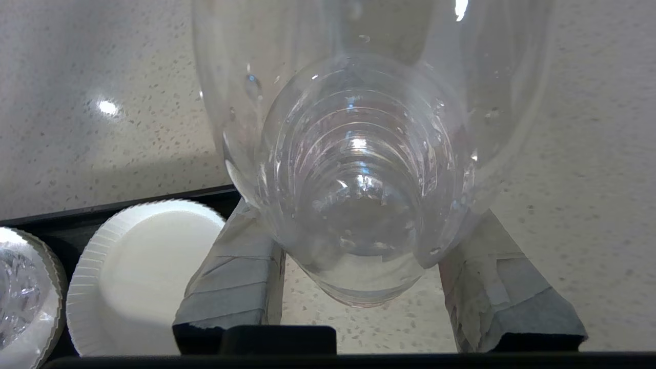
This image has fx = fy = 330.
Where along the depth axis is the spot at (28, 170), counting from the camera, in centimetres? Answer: 21.4cm
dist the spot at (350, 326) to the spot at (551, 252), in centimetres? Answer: 11.0cm
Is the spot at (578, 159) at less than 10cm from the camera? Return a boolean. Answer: false
